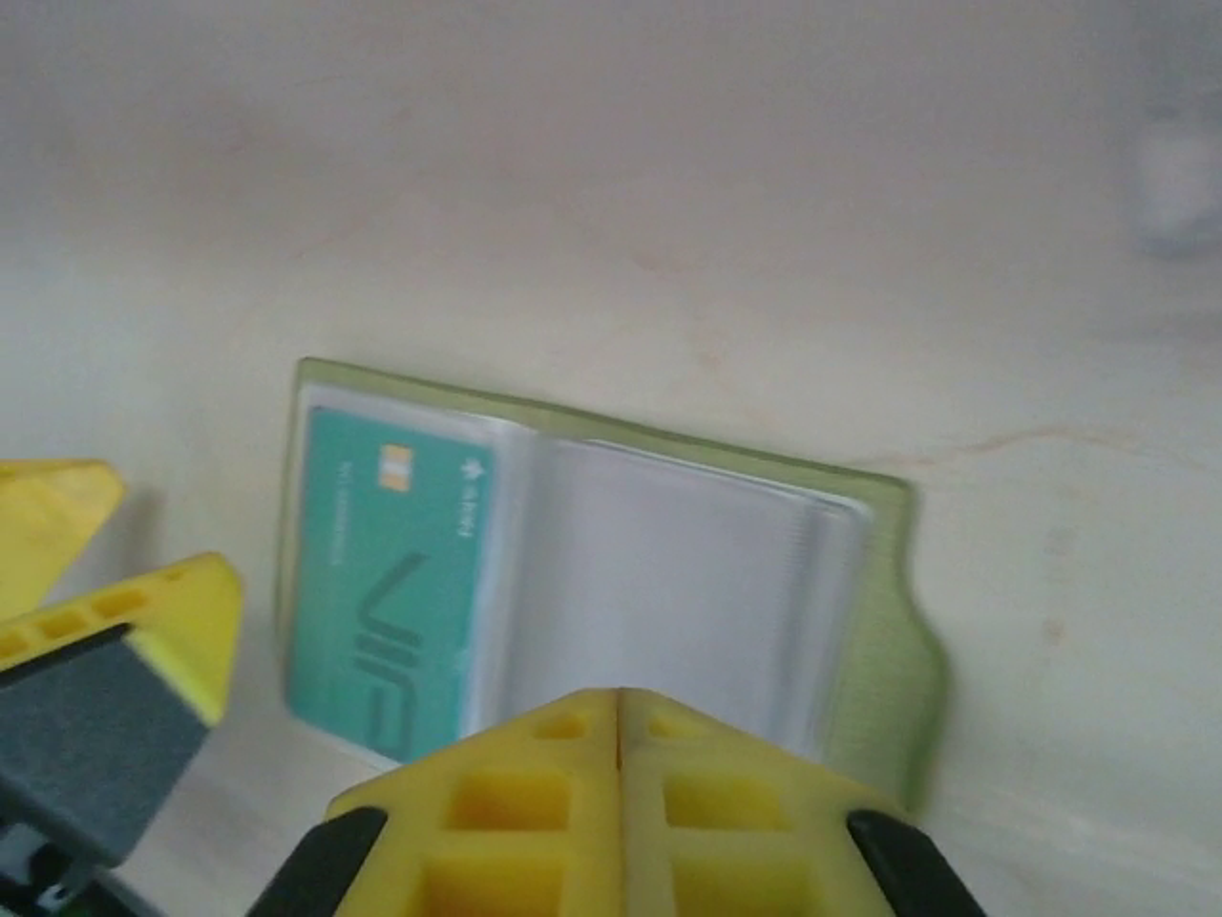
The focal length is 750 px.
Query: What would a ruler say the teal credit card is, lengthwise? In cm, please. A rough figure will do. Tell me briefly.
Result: It's about 8 centimeters long.
